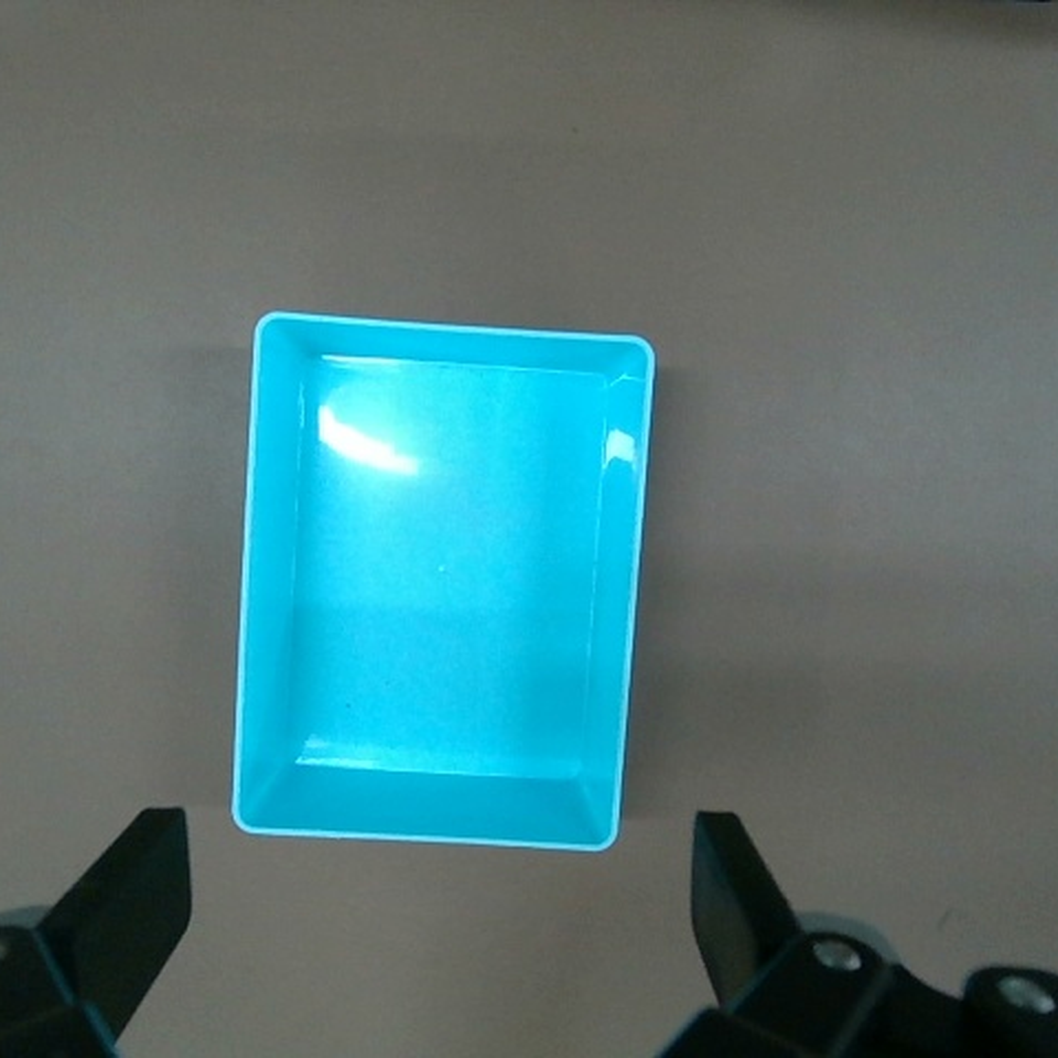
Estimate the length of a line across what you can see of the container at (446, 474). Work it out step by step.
True size: about 24.6 cm
Edges: (244, 571), (636, 595)
Apparent size = sqrt((636 - 244)^2 + (595 - 571)^2) = 393 px
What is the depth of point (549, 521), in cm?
62.2
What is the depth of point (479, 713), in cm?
63.0
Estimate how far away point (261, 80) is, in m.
0.596
